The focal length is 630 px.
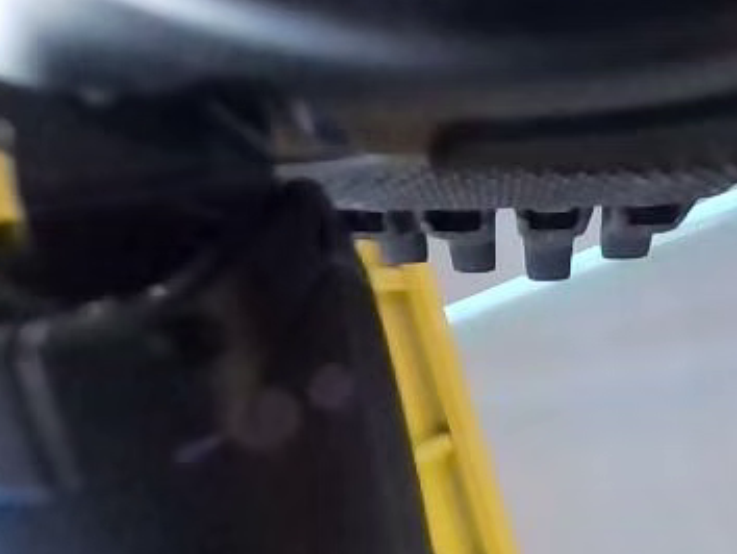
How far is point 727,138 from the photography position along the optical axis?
60 mm

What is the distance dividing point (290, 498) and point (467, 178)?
0.123 feet

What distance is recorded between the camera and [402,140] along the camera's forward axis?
0.201 feet

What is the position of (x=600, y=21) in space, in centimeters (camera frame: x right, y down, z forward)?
(1.9, -2.1, 5.1)

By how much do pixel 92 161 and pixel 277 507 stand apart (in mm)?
35

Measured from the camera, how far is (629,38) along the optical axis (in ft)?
0.169

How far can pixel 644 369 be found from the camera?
52.2 cm

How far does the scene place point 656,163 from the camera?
0.064m

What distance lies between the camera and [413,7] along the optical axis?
5.1 cm

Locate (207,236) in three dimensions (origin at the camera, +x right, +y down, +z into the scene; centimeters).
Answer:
(-1.4, -0.3, 5.7)

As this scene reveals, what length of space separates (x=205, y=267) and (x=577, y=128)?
0.037 metres

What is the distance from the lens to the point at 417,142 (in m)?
0.062

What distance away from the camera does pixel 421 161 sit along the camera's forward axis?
64 millimetres

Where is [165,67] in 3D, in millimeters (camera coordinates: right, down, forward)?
(-17, -18, 58)

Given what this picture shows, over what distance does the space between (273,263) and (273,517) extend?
23 mm

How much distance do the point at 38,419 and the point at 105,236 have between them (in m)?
0.017

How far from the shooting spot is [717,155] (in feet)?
0.206

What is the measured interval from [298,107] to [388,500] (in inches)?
1.63
